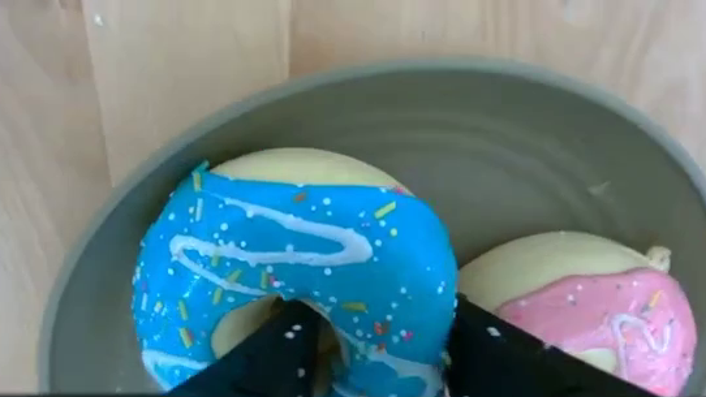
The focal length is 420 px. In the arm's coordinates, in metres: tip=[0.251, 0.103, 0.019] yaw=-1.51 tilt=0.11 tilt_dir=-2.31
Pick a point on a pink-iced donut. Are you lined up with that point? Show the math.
Pink-iced donut: pixel (582, 313)
Spot straight below the gripper: (377, 306)
Error right in the picture ≈ 0.049 m
Error up in the picture ≈ 0.003 m
Picture right, in the arm's axes = (cos(yaw), sin(yaw)) = (cos(-1.51), sin(-1.51)) = (0.061, -0.998)
Picture up, in the arm's axes = (-sin(yaw), cos(yaw)) = (0.998, 0.061)
Move = error right * picture right + error up * picture up = 0.049 * (0.061, -0.998) + 0.003 * (0.998, 0.061) = (0.006, -0.049) m
Goal = tip + move = (0.251, 0.103) + (0.006, -0.049) = (0.257, 0.054) m
Distance to move = sqrt(0.006^2 + (-0.049)^2) = 0.049 m
Lined up (within 0.02 m)? 0.049 >= 0.02, so no
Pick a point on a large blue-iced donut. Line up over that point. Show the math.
Large blue-iced donut: pixel (296, 247)
Spot straight below the gripper: (377, 306)
Error right in the picture ≈ -0.020 m
Error up in the picture ≈ 0.025 m
Picture right, in the arm's axes = (cos(yaw), sin(yaw)) = (cos(-1.51), sin(-1.51)) = (0.061, -0.998)
Picture up, in the arm's axes = (-sin(yaw), cos(yaw)) = (0.998, 0.061)
Move = error right * picture right + error up * picture up = -0.020 * (0.061, -0.998) + 0.025 * (0.998, 0.061) = (0.024, 0.021) m
Goal = tip + move = (0.251, 0.103) + (0.024, 0.021) = (0.275, 0.124) m
Distance to move = sqrt(0.024^2 + 0.021^2) = 0.032 m
Lined up already (within 0.02 m)? 0.032 >= 0.02, so no
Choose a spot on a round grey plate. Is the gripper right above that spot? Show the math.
Round grey plate: pixel (465, 143)
Spot straight below the gripper: (377, 306)
Error right in the picture ≈ 0.027 m
Error up in the picture ≈ 0.037 m
Picture right, in the arm's axes = (cos(yaw), sin(yaw)) = (cos(-1.51), sin(-1.51)) = (0.061, -0.998)
Picture up, in the arm's axes = (-sin(yaw), cos(yaw)) = (0.998, 0.061)
Move = error right * picture right + error up * picture up = 0.027 * (0.061, -0.998) + 0.037 * (0.998, 0.061) = (0.039, -0.025) m
Goal = tip + move = (0.251, 0.103) + (0.039, -0.025) = (0.290, 0.078) m
Distance to move = sqrt(0.039^2 + (-0.025)^2) = 0.046 m
Lined up (within 0.02 m)? 0.046 >= 0.02, so no
